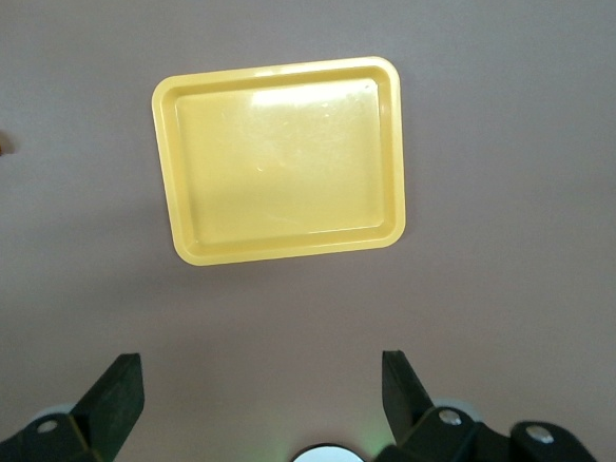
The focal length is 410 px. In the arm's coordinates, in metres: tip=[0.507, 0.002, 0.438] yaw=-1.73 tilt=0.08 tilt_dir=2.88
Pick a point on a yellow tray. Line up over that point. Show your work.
Yellow tray: pixel (282, 156)
Spot straight below the gripper: (281, 192)
Error right in the image ≈ 0.002 m
Error up in the image ≈ 0.052 m
Image right, in the arm's axes = (cos(yaw), sin(yaw)) = (cos(-1.73), sin(-1.73)) = (-0.159, -0.987)
Image up, in the arm's axes = (-sin(yaw), cos(yaw)) = (0.987, -0.159)
Move = error right * image right + error up * image up = 0.002 * (-0.159, -0.987) + 0.052 * (0.987, -0.159) = (0.051, -0.010) m
Target = tip + move = (0.507, 0.002) + (0.051, -0.010) = (0.558, -0.008) m
Length of the move = sqrt(0.051^2 + (-0.010)^2) = 0.052 m
Lined up already (within 0.02 m)? 0.052 >= 0.02, so no
